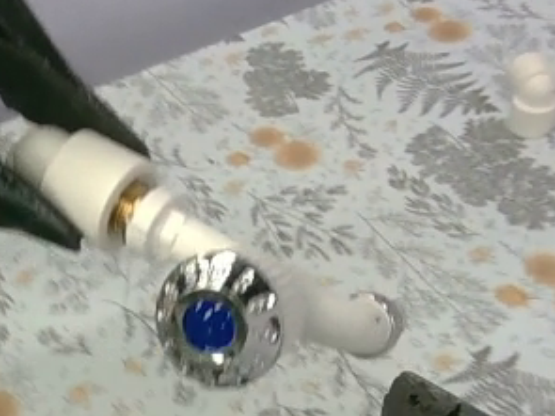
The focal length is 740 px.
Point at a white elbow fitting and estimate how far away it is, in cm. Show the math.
Pixel: (531, 76)
Edge pixels: (532, 53), (532, 138)
Span in the image = 138 − 53 = 85 px
Physical span ≈ 7.1 cm
Distance = focal length × physical span / span in the image = 740 × 7.1 / 85 = 61.8 cm
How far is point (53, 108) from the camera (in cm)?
28.3
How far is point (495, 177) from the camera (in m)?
0.62
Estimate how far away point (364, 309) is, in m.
0.24
